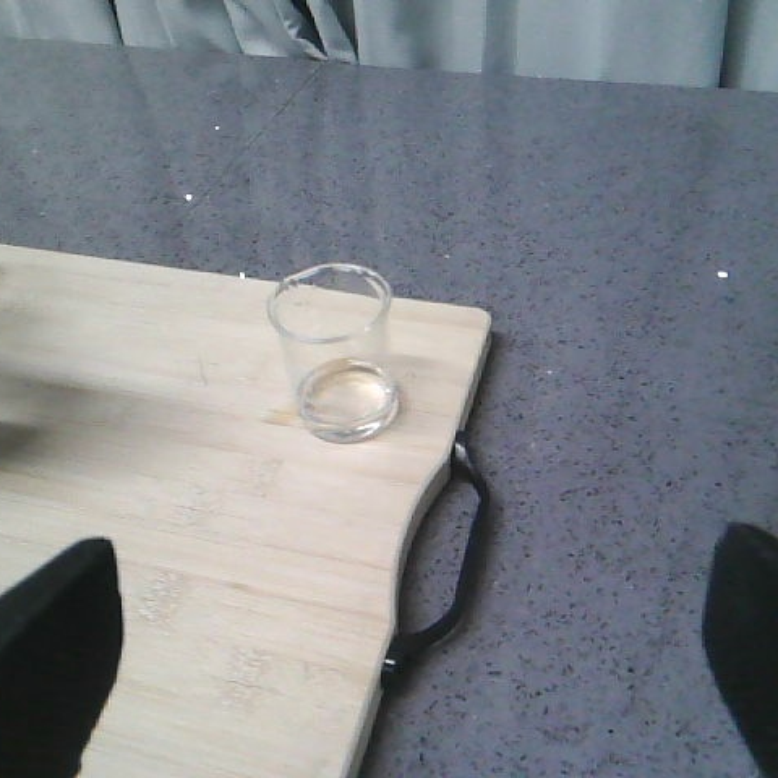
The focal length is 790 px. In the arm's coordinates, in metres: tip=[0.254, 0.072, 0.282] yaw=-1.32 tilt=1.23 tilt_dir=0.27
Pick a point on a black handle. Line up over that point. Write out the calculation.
Black handle: pixel (407, 647)
Going straight down, the gripper lands: below the image
Gap right in the image ≈ -0.015 m
Gap up in the image ≈ 0.077 m
Image right, in the arm's axes = (cos(yaw), sin(yaw)) = (cos(-1.32), sin(-1.32)) = (0.248, -0.969)
Image up, in the arm's axes = (-sin(yaw), cos(yaw)) = (0.969, 0.248)
Move = gap right × image right + gap up × image up = -0.015 × (0.248, -0.969) + 0.077 × (0.969, 0.248) = (0.071, 0.034) m
Target = tip + move = (0.254, 0.072) + (0.071, 0.034) = (0.325, 0.106) m
Distance to move = √(0.071² + 0.034²) = 0.079 m
Already lined up (within 0.02 m)? 0.079 ≥ 0.02, so no
